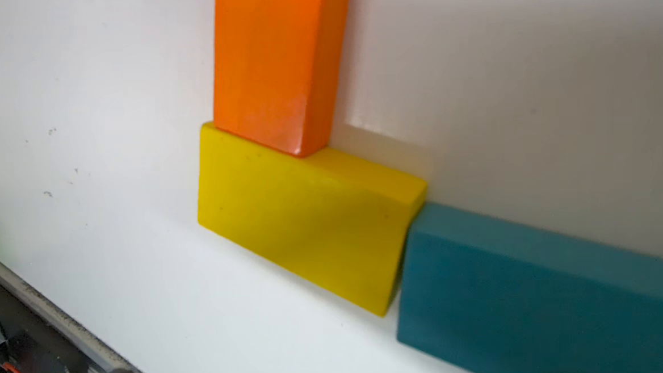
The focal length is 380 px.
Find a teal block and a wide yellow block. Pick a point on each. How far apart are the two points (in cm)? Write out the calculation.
Teal block: pixel (640, 342), depth ≈ 6.7 cm
Wide yellow block: pixel (322, 211), depth ≈ 9.2 cm
Difference in the image plane ≈ 5.9 cm
Depth difference = 9.2 - 6.7 = 2.5 cm
Distance = √(difference in the image plane² + depth difference²) = √(5.9² + 2.5²) = 6.4 cm
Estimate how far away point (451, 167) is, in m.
0.089
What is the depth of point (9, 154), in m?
0.183
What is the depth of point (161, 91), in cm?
12.4
